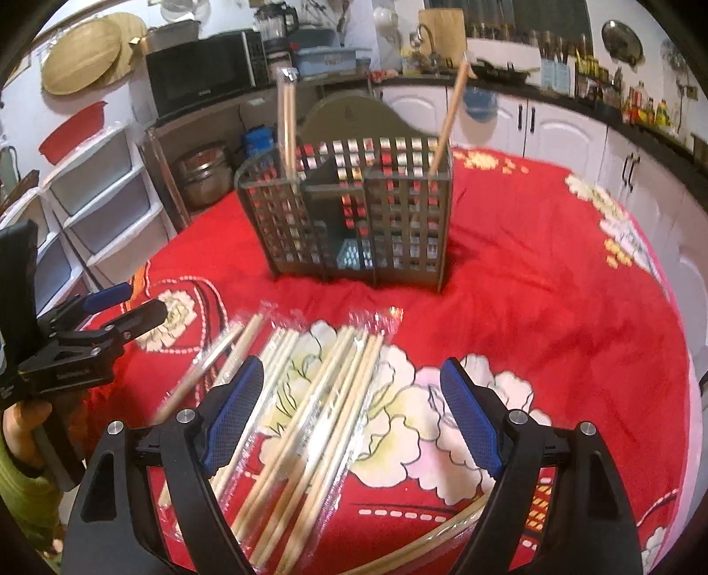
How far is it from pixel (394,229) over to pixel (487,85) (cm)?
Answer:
Close to 126.6 cm.
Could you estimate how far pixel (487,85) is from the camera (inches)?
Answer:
Roughly 34.1 in.
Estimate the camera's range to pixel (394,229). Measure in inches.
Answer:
8.2 in from the camera.
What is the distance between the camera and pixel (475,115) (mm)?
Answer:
Depth: 978 mm.
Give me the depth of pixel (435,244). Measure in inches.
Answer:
The camera is 8.2 in from pixel (435,244).
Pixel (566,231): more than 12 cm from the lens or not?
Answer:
Yes.
